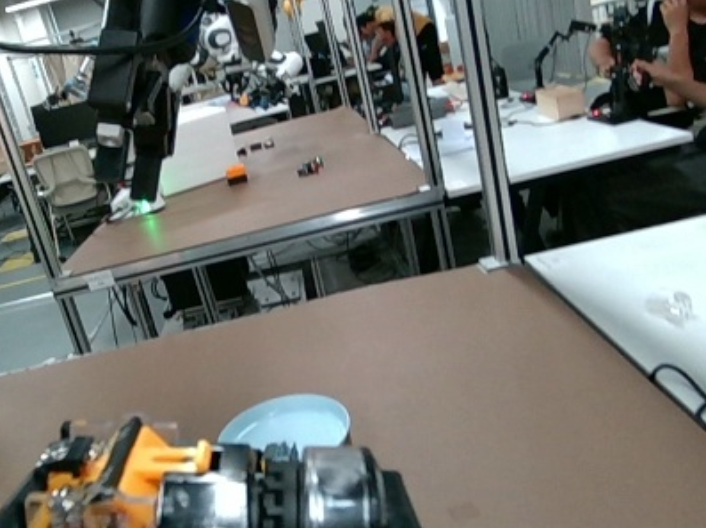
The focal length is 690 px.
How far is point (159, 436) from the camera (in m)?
0.141
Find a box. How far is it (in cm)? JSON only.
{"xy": [559, 102], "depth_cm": 251.2}
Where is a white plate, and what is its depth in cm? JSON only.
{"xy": [299, 418], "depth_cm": 95.9}
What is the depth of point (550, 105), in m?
2.558
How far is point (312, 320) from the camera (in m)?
1.308
